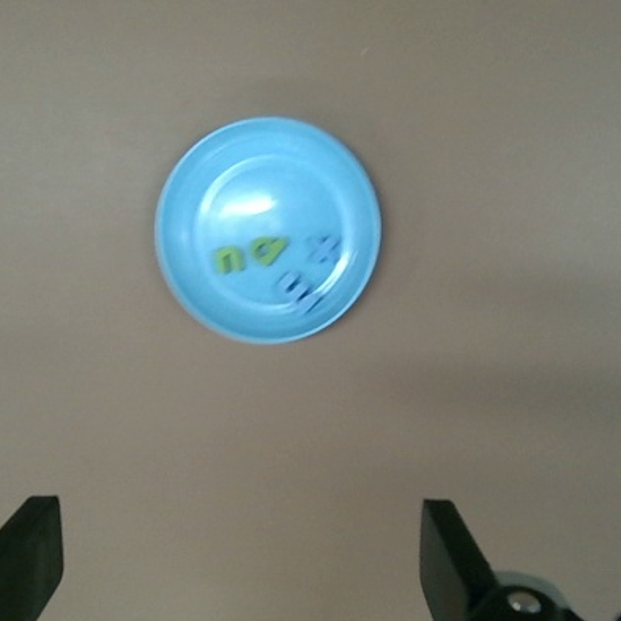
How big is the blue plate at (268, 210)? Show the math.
True size ≈ 20.0 cm
Edges: (217, 331), (318, 130)
Size in the image = √((318 - 217)² + (331 - 130)²) = 225 px
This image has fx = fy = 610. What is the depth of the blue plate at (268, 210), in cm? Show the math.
Depth = focal length · true size / size in the image = 610 · 20.0 / 225 = 54.2 cm
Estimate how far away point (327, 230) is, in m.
0.559
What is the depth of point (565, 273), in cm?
54.6
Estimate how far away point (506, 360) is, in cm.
56.0
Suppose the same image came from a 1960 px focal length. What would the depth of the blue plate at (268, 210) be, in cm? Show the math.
Depth = focal length · true size / size in the image = 1960 · 20.0 / 225 = 174.2 cm
